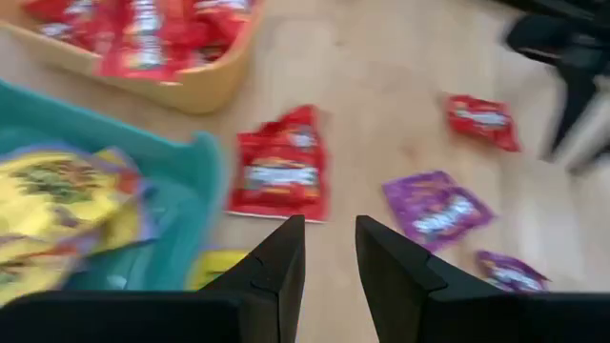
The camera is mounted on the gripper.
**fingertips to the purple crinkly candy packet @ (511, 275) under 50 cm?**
Yep.

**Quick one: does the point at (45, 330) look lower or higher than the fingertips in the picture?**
Lower.

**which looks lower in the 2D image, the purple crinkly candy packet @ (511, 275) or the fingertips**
The purple crinkly candy packet @ (511, 275).

